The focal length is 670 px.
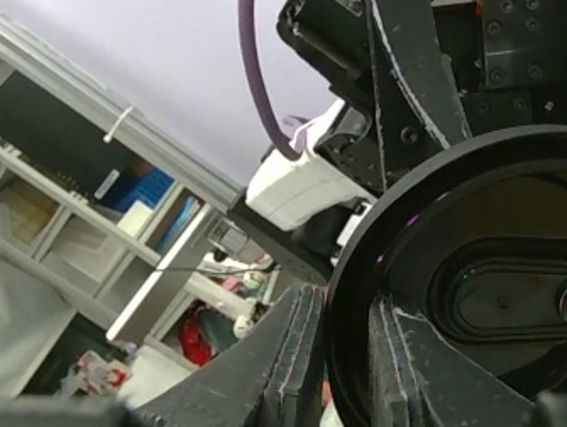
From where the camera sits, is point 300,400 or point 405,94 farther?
point 405,94

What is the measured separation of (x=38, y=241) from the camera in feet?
10.506

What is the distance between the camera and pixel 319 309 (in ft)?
0.426

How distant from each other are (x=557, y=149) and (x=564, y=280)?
0.037m

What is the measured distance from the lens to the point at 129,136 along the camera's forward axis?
2.721 feet

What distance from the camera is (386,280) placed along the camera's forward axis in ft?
0.442

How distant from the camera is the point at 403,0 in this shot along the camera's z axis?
23.1cm

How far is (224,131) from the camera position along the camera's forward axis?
833 millimetres

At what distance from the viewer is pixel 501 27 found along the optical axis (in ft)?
0.802

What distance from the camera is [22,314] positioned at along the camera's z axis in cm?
319.0

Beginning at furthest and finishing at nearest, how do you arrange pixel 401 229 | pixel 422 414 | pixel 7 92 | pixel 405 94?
1. pixel 7 92
2. pixel 405 94
3. pixel 401 229
4. pixel 422 414

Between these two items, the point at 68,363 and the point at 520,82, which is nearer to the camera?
the point at 520,82

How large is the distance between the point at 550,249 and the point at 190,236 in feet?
3.016

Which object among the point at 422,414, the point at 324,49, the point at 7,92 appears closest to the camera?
the point at 422,414

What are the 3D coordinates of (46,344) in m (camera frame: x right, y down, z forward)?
(-1.066, 0.592, 3.155)

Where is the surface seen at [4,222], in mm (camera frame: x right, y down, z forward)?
(-1299, 40, 3257)

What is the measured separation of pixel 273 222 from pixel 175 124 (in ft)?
0.960

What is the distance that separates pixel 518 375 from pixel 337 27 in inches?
8.42

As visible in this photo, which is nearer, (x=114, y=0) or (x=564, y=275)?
(x=564, y=275)

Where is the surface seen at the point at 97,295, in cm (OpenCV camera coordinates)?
(-86.8, 38.4, 325.4)

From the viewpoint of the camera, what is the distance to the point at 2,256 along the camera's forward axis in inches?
129.49

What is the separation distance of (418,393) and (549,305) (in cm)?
7.9

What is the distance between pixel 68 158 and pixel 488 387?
101.9cm
